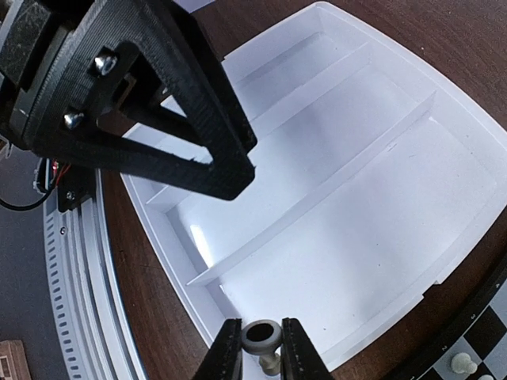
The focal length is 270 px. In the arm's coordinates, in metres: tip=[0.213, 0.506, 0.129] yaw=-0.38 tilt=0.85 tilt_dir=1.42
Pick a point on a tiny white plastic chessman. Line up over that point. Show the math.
Tiny white plastic chessman: at (462, 363)
Spot straight below the gripper: (261, 331)
Gap right in the image ~ 0.124 m
Gap up in the image ~ -0.054 m
Image right, in the arm's axes = (cos(yaw), sin(yaw)) = (cos(-0.38), sin(-0.38)) = (0.929, -0.371)
Image up, in the arm's axes = (-sin(yaw), cos(yaw)) = (0.371, 0.929)
Move = gap right * image right + gap up * image up = 0.124 * (0.929, -0.371) + (-0.054) * (0.371, 0.929) = (0.095, -0.096) m
Target = tip + move = (0.213, 0.506) + (0.095, -0.096) = (0.308, 0.410) m
Length of the move = sqrt(0.095**2 + (-0.096)**2) = 0.135 m
Lined up to begin with (within 0.02 m)? 0.135 >= 0.02, so no
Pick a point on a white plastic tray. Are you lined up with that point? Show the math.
White plastic tray: at (379, 186)
Spot straight below the gripper: (261, 331)
Gap right in the image ~ 0.073 m
Gap up in the image ~ 0.096 m
Image right, in the arm's axes = (cos(yaw), sin(yaw)) = (cos(-0.38), sin(-0.38)) = (0.929, -0.371)
Image up, in the arm's axes = (-sin(yaw), cos(yaw)) = (0.371, 0.929)
Move = gap right * image right + gap up * image up = 0.073 * (0.929, -0.371) + 0.096 * (0.371, 0.929) = (0.103, 0.062) m
Target = tip + move = (0.213, 0.506) + (0.103, 0.062) = (0.316, 0.568) m
Length of the move = sqrt(0.103**2 + 0.062**2) = 0.120 m
Lined up (within 0.02 m)? 0.120 >= 0.02, so no
